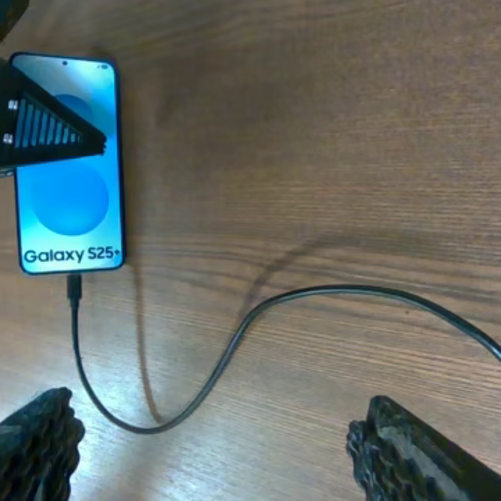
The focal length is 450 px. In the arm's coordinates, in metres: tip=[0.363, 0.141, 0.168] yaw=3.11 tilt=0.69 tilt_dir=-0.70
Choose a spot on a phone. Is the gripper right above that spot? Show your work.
Phone: at (68, 189)
Spot straight below the gripper: (401, 307)
Error right in the image ≈ -0.227 m
Error up in the image ≈ 0.073 m
Image right, in the arm's axes = (cos(yaw), sin(yaw)) = (cos(3.11), sin(3.11)) = (-1.000, 0.032)
Image up, in the arm's axes = (-sin(yaw), cos(yaw)) = (-0.032, -1.000)
Move = error right * image right + error up * image up = -0.227 * (-1.000, 0.032) + 0.073 * (-0.032, -1.000) = (0.225, -0.080) m
New position = tip + move = (0.363, 0.141) + (0.225, -0.080) = (0.588, 0.061) m
Length of the move = sqrt(0.225^2 + (-0.080)^2) = 0.239 m
Lined up (within 0.02 m)? 0.239 >= 0.02, so no
